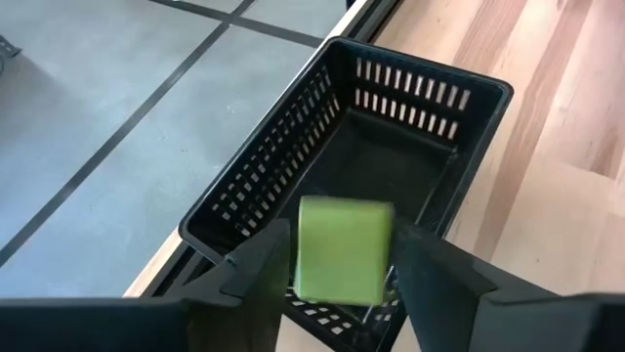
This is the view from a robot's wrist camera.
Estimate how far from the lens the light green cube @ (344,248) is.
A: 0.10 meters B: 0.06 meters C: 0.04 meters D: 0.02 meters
A: 0.10 meters
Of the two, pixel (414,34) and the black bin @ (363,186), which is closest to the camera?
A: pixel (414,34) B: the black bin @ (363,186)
B: the black bin @ (363,186)
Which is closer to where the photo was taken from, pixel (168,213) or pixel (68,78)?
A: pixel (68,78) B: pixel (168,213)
B: pixel (168,213)
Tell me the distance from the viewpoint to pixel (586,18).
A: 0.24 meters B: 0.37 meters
A: 0.24 meters
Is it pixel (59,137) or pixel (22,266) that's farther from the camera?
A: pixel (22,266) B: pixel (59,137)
B: pixel (59,137)
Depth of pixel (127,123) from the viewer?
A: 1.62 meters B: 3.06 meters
A: 1.62 meters
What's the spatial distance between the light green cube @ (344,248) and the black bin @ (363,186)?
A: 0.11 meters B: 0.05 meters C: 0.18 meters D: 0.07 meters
A: 0.11 meters
